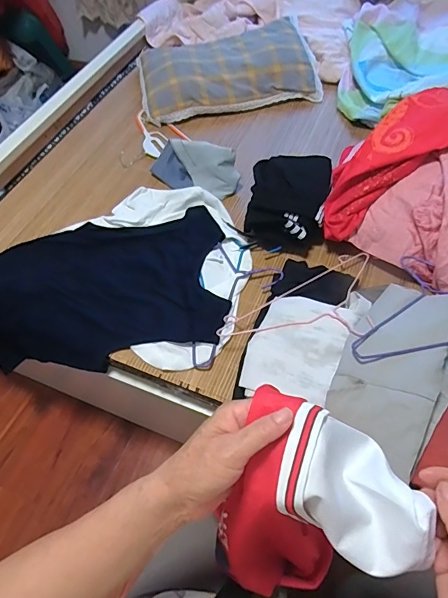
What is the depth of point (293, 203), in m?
0.870
